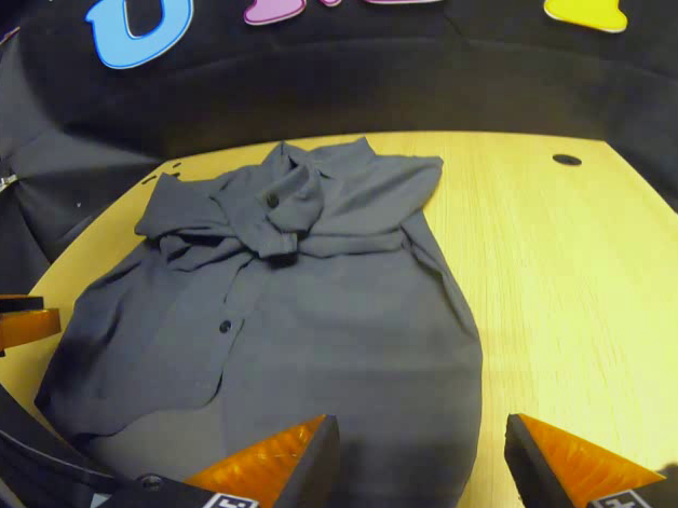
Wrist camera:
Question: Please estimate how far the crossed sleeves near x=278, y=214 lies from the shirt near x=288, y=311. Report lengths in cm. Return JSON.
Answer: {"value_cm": 11}

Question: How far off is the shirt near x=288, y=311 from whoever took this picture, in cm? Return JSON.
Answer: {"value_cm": 30}

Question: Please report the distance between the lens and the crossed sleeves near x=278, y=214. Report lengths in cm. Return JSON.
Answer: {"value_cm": 34}

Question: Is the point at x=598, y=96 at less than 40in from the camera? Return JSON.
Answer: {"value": true}

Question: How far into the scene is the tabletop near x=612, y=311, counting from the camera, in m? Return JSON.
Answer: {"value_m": 0.22}

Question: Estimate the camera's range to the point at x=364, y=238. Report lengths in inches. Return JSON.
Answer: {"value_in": 14}

